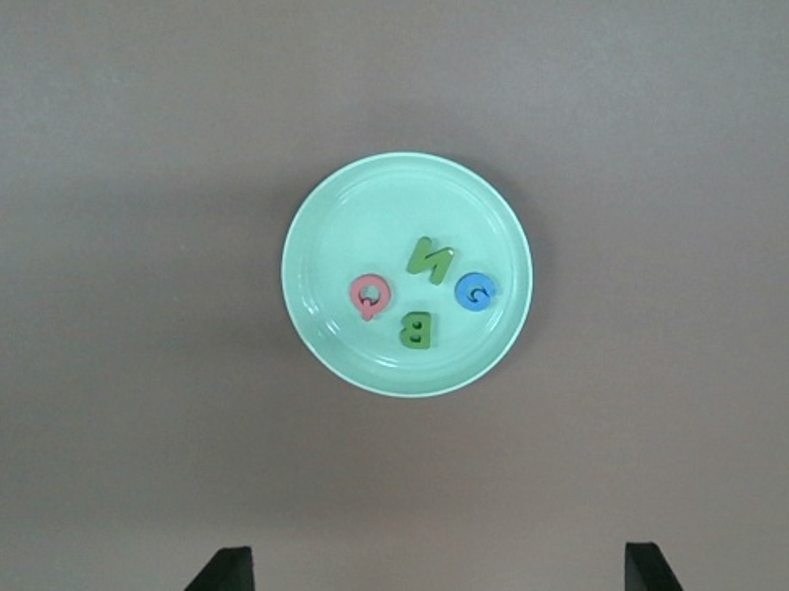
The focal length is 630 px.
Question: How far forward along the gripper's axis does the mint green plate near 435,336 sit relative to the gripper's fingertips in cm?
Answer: roughly 37.5 cm

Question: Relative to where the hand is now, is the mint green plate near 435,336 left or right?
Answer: left

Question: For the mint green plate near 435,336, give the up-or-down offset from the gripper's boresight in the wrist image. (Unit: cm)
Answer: 0.8 cm up

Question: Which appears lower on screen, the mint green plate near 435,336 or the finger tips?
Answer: the finger tips

